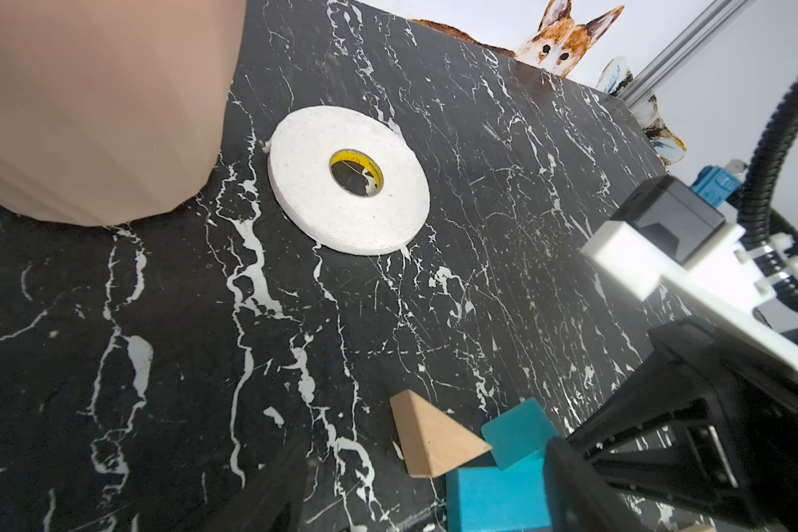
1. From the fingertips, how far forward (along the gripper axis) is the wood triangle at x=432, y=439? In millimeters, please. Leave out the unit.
51
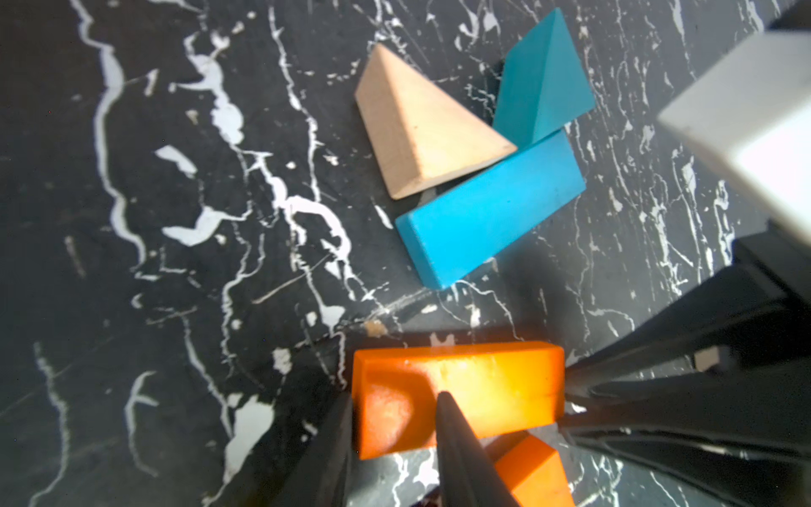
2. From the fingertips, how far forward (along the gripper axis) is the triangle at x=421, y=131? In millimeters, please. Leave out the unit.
30
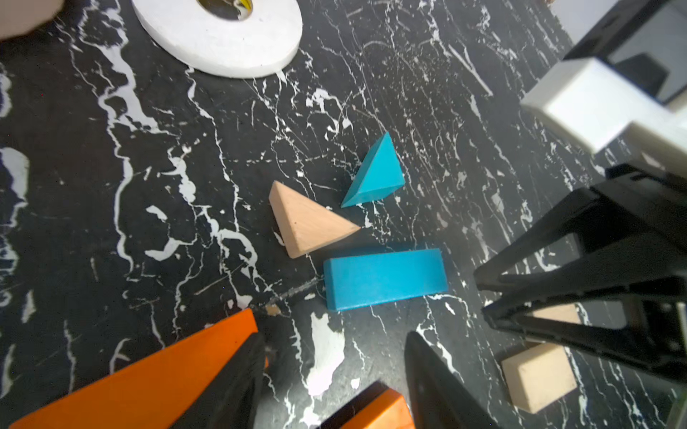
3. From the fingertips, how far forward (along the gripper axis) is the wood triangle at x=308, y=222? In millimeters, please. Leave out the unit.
55
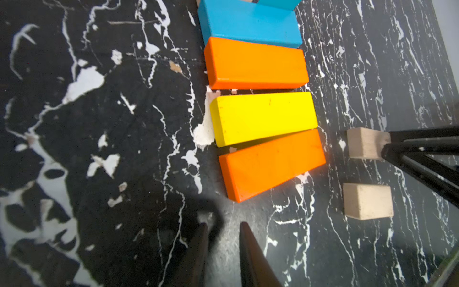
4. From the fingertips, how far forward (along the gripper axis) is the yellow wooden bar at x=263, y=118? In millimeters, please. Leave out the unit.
43
